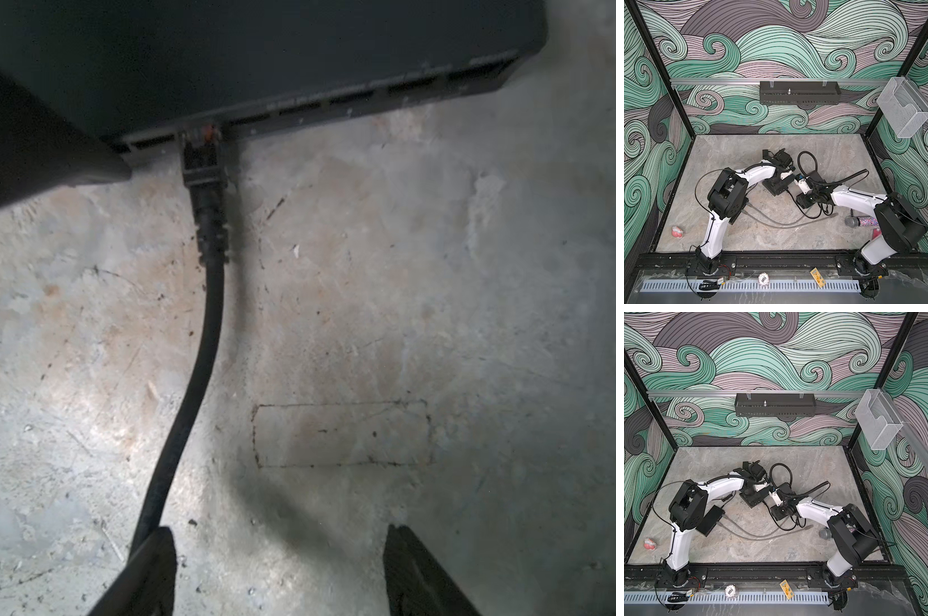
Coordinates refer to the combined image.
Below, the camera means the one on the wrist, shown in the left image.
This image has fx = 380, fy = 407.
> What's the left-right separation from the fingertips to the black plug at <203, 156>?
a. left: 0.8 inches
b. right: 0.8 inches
a
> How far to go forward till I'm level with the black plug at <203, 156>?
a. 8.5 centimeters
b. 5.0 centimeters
b
